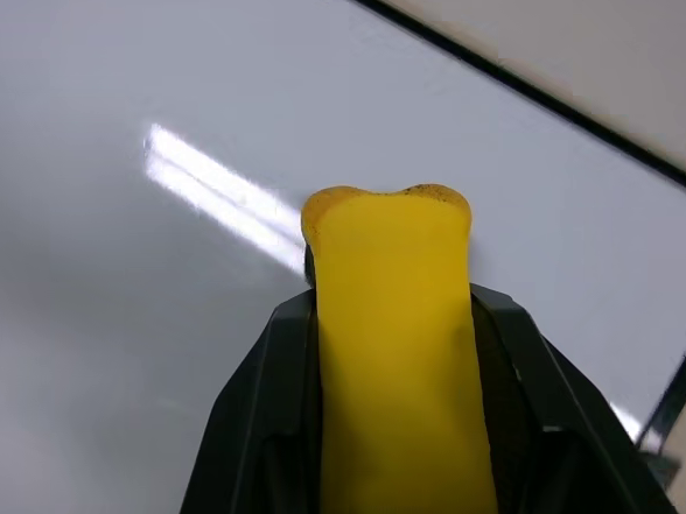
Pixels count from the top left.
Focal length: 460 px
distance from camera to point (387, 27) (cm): 13
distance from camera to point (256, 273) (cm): 12
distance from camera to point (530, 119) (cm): 13
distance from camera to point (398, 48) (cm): 13
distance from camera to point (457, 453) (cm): 7
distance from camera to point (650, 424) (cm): 11
